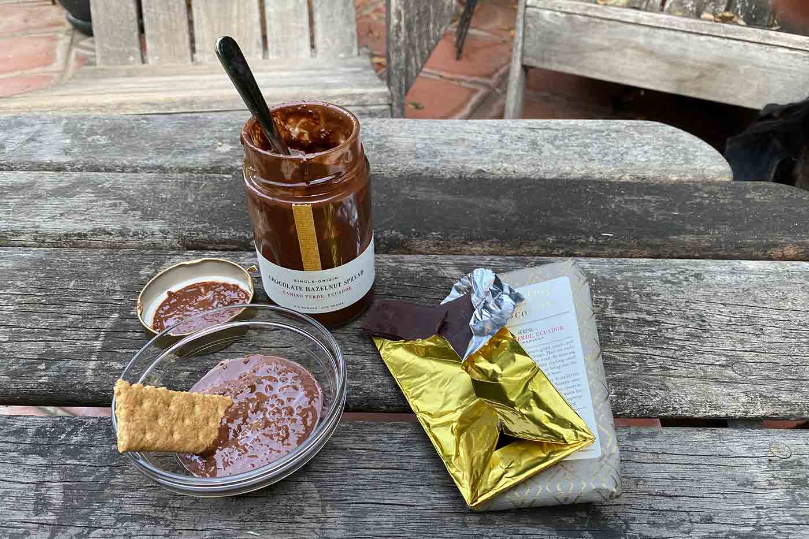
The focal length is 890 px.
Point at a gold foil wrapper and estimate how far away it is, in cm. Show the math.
Pixel: (485, 410)
Edges: (374, 337), (561, 459)
Apparent size = √((561 − 374)² + (459 − 337)²) = 223 px
Physical size ≈ 11.3 cm
Depth = focal length × physical size / apparent size = 890 × 11.3 / 223 = 45.1 cm
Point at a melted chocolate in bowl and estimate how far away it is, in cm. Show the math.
Pixel: (258, 413)
Edges: (198, 475), (301, 367)
Apparent size = √((301 − 198)² + (475 − 367)²) = 149 px
Physical size ≈ 7.8 cm
Depth = focal length × physical size / apparent size = 890 × 7.8 / 149 = 46.6 cm
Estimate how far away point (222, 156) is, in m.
0.686
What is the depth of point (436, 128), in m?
0.722
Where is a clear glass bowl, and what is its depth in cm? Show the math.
Pixel: (234, 346)
Edges: (127, 453), (333, 337)
Apparent size = √((333 − 127)² + (453 − 337)²) = 236 px
Physical size ≈ 12.9 cm
Depth = focal length × physical size / apparent size = 890 × 12.9 / 236 = 48.6 cm
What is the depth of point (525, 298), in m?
0.508
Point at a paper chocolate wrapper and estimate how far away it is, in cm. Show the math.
Pixel: (570, 470)
Edges: (566, 261), (572, 502)
Apparent size = √((572 − 566)² + (502 − 261)²) = 241 px
Physical size ≈ 11.9 cm
Depth = focal length × physical size / apparent size = 890 × 11.9 / 241 = 43.9 cm
